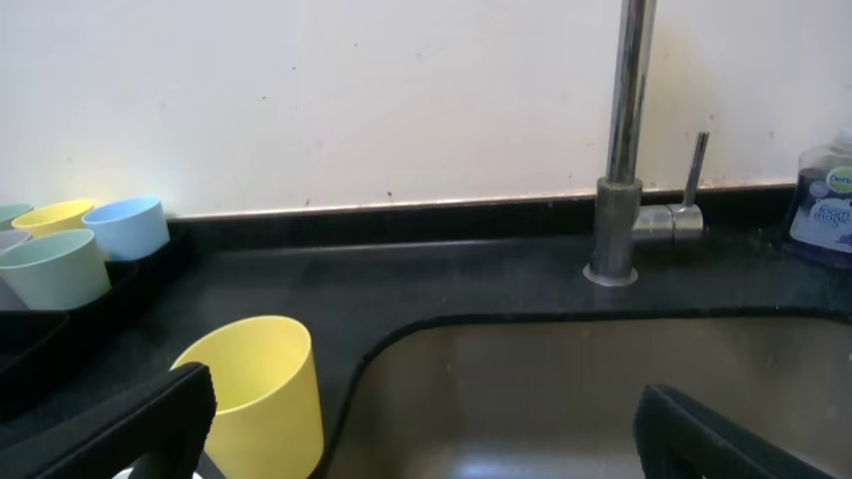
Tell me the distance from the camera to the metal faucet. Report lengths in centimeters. 37.1
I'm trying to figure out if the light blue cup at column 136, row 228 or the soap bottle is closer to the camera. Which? soap bottle
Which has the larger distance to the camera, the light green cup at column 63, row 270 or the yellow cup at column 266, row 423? light green cup
